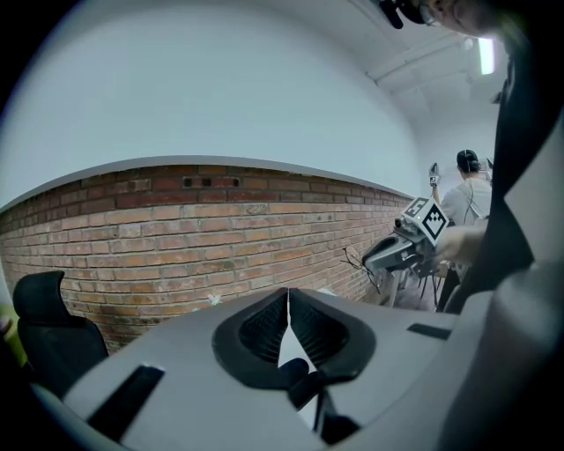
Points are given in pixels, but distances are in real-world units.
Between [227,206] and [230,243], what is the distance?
0.518ft

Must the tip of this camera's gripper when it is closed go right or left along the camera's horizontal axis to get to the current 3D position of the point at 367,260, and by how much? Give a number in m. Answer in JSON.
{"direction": "right", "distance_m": 0.165}

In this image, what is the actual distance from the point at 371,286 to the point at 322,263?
857mm

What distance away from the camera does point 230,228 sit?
0.539 meters

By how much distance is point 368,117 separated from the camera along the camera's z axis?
788mm

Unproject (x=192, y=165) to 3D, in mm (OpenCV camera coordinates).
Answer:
(-370, -241, 449)

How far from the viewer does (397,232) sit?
251mm

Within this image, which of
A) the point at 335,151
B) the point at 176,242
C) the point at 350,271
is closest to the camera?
the point at 176,242

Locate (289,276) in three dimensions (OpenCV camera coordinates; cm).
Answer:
(2.9, 27.7, 68.4)

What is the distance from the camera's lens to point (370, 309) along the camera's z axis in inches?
2.45

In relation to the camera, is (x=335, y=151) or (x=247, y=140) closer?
(x=247, y=140)

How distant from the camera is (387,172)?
3.009 ft

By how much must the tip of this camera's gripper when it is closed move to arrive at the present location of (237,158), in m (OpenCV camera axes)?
(-0.166, -0.280, 0.301)

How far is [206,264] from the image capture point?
49.8cm

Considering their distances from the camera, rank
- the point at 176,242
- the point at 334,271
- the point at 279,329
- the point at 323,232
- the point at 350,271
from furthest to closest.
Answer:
the point at 350,271, the point at 334,271, the point at 323,232, the point at 176,242, the point at 279,329

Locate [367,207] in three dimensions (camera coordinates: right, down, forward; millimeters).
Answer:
(706, -146, 1009)

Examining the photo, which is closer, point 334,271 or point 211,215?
point 211,215

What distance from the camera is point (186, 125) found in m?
0.308

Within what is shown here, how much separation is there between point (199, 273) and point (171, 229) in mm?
213

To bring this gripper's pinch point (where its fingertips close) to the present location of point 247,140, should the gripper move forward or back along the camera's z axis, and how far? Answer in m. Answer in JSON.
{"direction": "forward", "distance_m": 0.297}

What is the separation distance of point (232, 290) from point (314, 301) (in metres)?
0.589

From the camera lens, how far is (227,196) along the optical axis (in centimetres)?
52.7

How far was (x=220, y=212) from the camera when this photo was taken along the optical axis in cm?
51.8

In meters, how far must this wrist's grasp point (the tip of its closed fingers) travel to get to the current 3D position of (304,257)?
0.635

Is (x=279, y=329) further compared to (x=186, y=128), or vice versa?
(x=186, y=128)

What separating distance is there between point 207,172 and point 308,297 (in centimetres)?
57.9

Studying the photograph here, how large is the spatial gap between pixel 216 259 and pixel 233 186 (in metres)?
0.320
